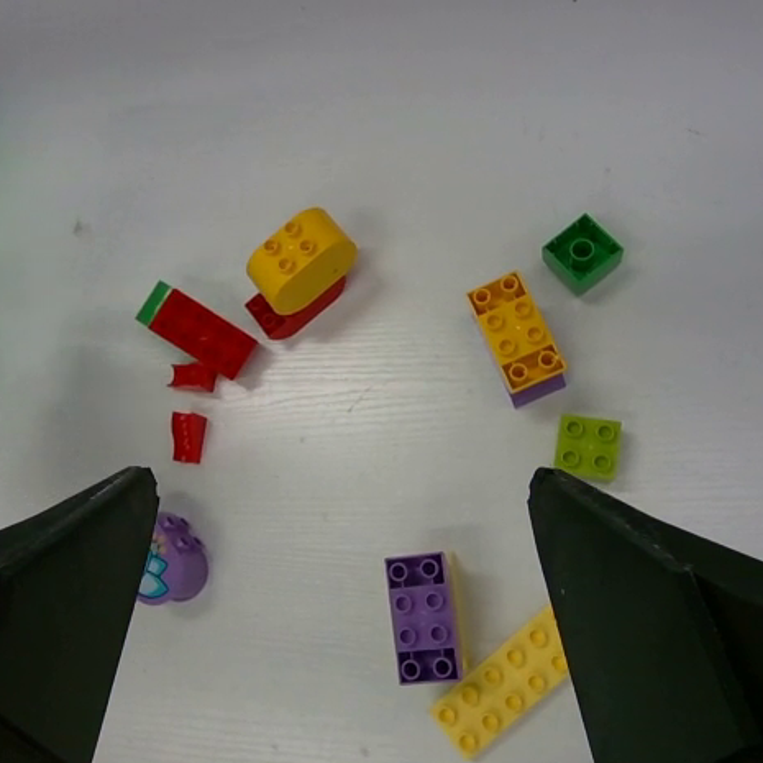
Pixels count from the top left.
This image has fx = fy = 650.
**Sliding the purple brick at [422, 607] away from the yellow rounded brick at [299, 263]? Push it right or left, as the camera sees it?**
right

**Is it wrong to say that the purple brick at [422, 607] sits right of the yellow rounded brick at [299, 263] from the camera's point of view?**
no

